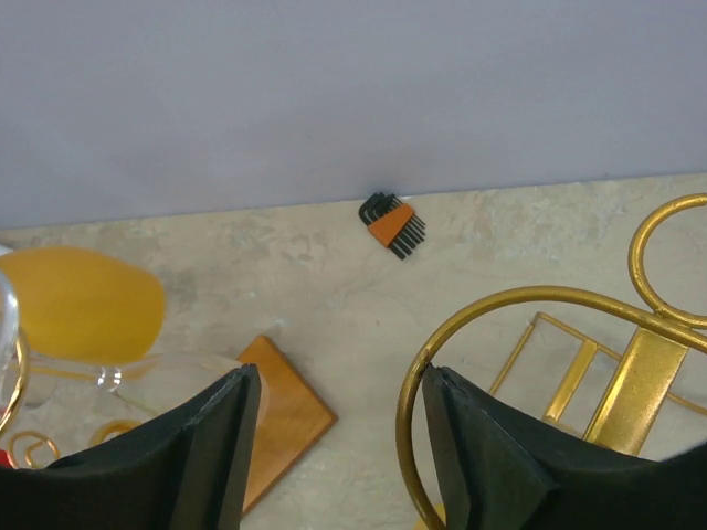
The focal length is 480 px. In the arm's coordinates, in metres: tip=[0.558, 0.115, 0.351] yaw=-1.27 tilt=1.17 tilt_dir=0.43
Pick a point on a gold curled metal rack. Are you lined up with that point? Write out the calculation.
Gold curled metal rack: pixel (663, 337)
Spot straight below the gripper: (457, 411)
Error right in the image ≈ 0.086 m
Error up in the image ≈ 0.000 m
Image right, in the arm's axes = (cos(yaw), sin(yaw)) = (cos(-1.27), sin(-1.27)) = (0.296, -0.955)
Image up, in the arm's axes = (-sin(yaw), cos(yaw)) = (0.955, 0.296)
Move = error right · image right + error up · image up = 0.086 · (0.296, -0.955) + 0.000 · (0.955, 0.296) = (0.025, -0.082) m
New position = tip + move = (0.558, 0.115) + (0.025, -0.082) = (0.583, 0.033) m
Length of the move = √(0.025² + (-0.082)²) = 0.086 m
Lined up (within 0.02 m)? 0.086 ≥ 0.02, so no
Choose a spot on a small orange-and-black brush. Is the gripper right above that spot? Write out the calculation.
Small orange-and-black brush: pixel (390, 220)
Spot straight below the gripper: (457, 411)
Error right in the image ≈ -0.053 m
Error up in the image ≈ 0.197 m
Image right, in the arm's axes = (cos(yaw), sin(yaw)) = (cos(-1.27), sin(-1.27)) = (0.296, -0.955)
Image up, in the arm's axes = (-sin(yaw), cos(yaw)) = (0.955, 0.296)
Move = error right · image right + error up · image up = -0.053 · (0.296, -0.955) + 0.197 · (0.955, 0.296) = (0.172, 0.109) m
New position = tip + move = (0.558, 0.115) + (0.172, 0.109) = (0.730, 0.224) m
Length of the move = √(0.172² + 0.109²) = 0.204 m
Lined up (within 0.02 m)? 0.204 ≥ 0.02, so no
